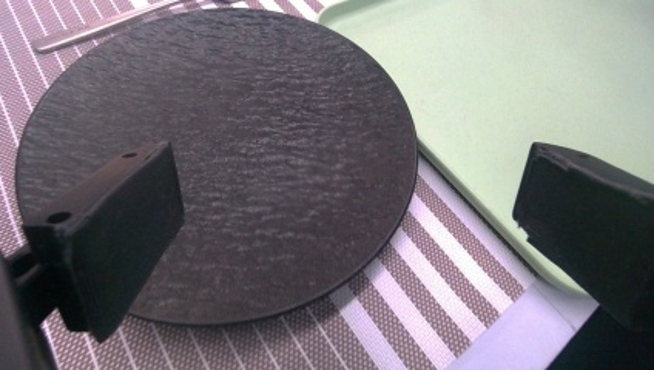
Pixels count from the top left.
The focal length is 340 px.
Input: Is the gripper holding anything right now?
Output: No, its jaws are open with nothing held between them.
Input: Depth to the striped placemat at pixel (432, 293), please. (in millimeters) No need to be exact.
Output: 170mm
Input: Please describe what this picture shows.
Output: A robot gripper's two open black jaws are above a table with a round, dark textured plate on a striped placemat, a pale green tray beside it and a piece of metal cutlery at the top left.
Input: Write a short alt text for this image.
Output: Open gripper over a dark round plate on a striped placemat, next to a pale green tray.
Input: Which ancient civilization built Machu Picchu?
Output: The Inca
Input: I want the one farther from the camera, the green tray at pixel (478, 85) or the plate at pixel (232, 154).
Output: the green tray
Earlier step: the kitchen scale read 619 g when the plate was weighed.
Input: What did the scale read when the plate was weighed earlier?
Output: The scale read 619 g.
